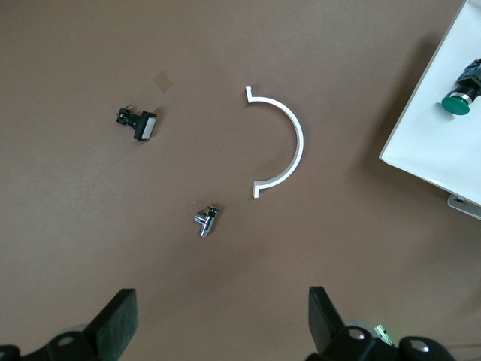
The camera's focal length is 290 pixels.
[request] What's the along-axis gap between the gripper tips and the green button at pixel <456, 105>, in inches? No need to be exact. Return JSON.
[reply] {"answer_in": 10}
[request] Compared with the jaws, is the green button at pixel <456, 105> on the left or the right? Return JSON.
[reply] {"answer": "right"}
